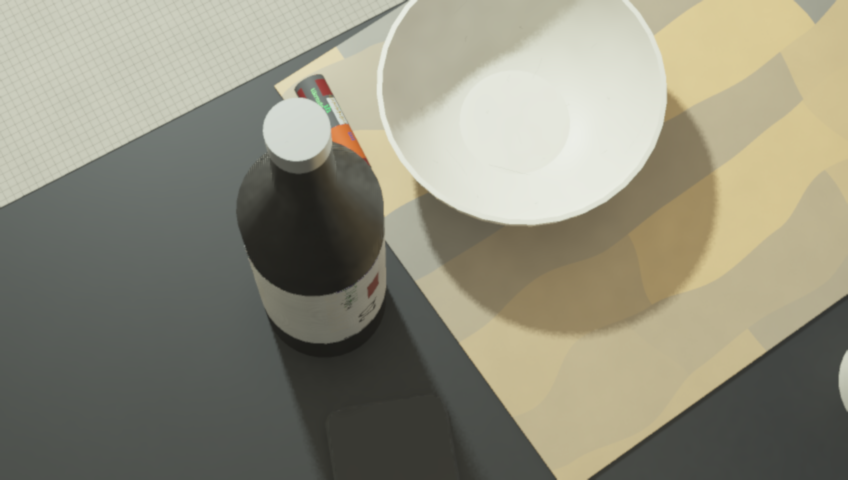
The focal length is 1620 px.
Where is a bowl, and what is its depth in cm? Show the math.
Position in the image: (522, 103)
Opposite edges: (380, 113), (664, 113)
Size in pixels = 664 − 380 = 284 px
Real size ≈ 17.1 cm
Distance from the camera = focal length × real size / size in pixels = 1620 × 17.1 / 284 = 97.5 cm
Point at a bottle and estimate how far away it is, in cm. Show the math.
Position in the image: (314, 234)
Opposite edges: (239, 229), (384, 225)
Size in pixels = √((384 − 239)² + (229 − 225)²) = 145 px
Real size ≈ 7.4 cm
Distance from the camera = focal length × real size / size in pixels = 1620 × 7.4 / 145 = 82.7 cm
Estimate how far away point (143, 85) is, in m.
1.70
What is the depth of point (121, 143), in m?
1.68
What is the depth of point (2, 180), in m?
1.67
